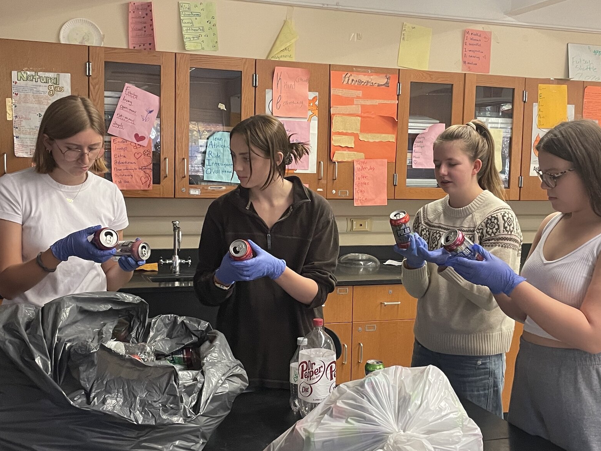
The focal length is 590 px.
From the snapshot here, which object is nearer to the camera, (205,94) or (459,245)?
(459,245)

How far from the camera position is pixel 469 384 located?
6.15 feet

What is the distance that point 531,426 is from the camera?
1.44 meters

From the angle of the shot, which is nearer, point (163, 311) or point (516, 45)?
point (163, 311)

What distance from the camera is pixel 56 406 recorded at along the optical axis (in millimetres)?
1082

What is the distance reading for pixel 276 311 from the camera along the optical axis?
173 cm

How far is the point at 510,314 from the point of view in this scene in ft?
5.32

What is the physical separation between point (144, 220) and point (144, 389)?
2.31m

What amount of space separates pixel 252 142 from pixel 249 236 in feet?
0.91

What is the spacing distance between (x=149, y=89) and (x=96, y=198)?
1.34 metres

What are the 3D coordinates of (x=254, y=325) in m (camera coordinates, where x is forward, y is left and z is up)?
(1.72, 0.14, -0.29)

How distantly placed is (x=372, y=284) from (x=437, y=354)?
118cm

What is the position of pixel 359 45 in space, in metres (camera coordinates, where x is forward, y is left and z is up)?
(3.56, -0.36, 1.09)

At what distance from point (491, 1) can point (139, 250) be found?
3148 millimetres

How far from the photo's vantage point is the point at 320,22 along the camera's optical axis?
3.48 m

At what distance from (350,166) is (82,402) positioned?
7.98 feet

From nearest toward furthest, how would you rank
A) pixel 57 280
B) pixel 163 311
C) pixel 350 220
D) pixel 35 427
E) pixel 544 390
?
pixel 35 427 < pixel 544 390 < pixel 57 280 < pixel 163 311 < pixel 350 220

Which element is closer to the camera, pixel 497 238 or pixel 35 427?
pixel 35 427

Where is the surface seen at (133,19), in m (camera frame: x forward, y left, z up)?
(3.18, 0.91, 1.12)

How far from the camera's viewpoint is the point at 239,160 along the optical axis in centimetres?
175

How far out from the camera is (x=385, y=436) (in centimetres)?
95

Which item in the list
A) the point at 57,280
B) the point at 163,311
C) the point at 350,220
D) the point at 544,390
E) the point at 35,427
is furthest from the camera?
the point at 350,220

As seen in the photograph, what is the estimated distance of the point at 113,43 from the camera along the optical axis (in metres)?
3.17
